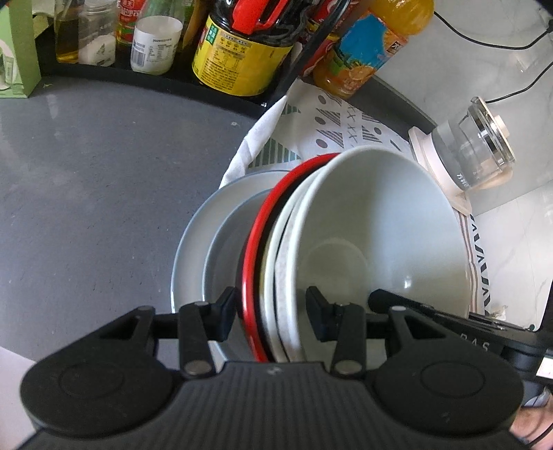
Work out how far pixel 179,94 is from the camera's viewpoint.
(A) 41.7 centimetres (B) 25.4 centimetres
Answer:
B
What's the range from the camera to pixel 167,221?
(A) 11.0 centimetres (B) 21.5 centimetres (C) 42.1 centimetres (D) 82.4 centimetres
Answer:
B
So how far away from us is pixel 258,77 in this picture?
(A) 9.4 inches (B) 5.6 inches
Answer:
A
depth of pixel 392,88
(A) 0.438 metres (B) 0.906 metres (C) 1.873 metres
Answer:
A
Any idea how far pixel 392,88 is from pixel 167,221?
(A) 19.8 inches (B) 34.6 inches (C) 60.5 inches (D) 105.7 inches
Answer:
A
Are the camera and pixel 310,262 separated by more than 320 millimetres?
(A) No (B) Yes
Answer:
A
